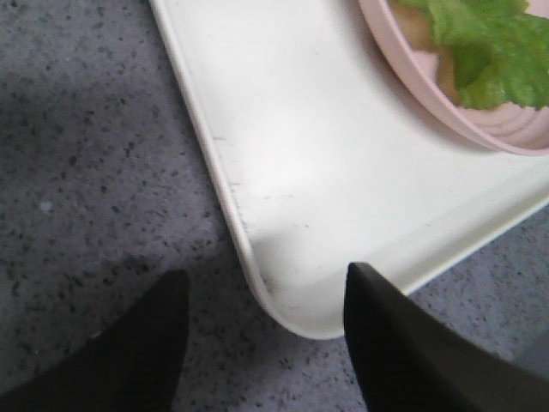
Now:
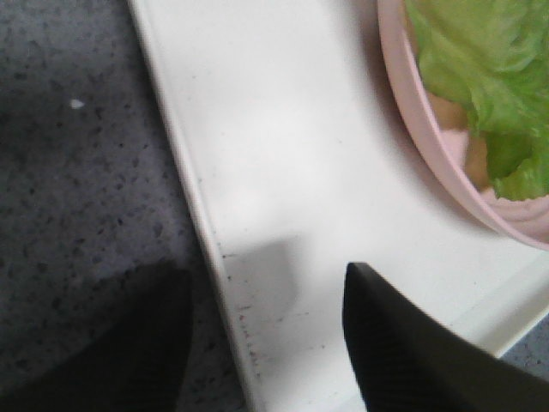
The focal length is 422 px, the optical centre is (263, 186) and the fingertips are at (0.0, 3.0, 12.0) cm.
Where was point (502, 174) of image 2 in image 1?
[465, 83]
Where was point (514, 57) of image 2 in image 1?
out of view
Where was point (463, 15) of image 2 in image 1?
out of view
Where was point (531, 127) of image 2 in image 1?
[490, 40]
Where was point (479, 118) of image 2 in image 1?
[439, 30]
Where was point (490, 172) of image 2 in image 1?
[456, 84]
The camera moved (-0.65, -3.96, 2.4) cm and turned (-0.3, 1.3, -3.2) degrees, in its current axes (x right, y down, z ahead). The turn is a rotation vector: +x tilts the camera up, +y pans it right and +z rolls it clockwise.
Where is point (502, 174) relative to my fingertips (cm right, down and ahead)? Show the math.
In image 1: (465, 83)
Lens distortion: small
With the camera's turn undone = (465, 83) rotated by (0.3, -1.3, 3.2) degrees = (459, 93)
Disparity in y = 93 − 174 = -81 px
Pixels from centre = 93 − 186 = -93 px
Depth = (focal length × move down − pixels from centre × move ahead) ÷ disparity = (422 × (-3.96) − (-93) × 2.4) ÷ (-81) = (-1671.12 − (-223.2)) ÷ (-81) = -1447.92 ÷ (-81) = 17.9 cm
Right of the camera = (x − centre x) × depth ÷ focal length = (502 − 263) × 17.9 ÷ 422 = 10.1 cm
Down from the camera = (y − centre y) × depth ÷ focal length = (174 − 186) × 17.9 ÷ 422 = -0.5 cm
From the fingertips = (right, down, depth) − fingertips = (10.1, -0.5, 17.9) − (0.0, 3.0, 12.0) = (10.1, -3.5, 5.9) cm
Between the fingers? no
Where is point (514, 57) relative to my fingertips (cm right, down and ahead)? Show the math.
In image 1: out of view, so can't triangulate
Depth by eye ≈ 17.7 cm
Right of the camera = (x − centre x) × depth ÷ focal length = (514 − 263) × 17.7 ÷ 422 = 10.5 cm
Down from the camera = (y − centre y) × depth ÷ focal length = (57 − 186) × 17.7 ÷ 422 = -5.4 cm
From the fingertips = (right, down, depth) − fingertips = (10.5, -5.4, 17.7) − (0.0, 3.0, 12.0) = (10.5, -8.4, 5.7) cm
Between the fingers? no
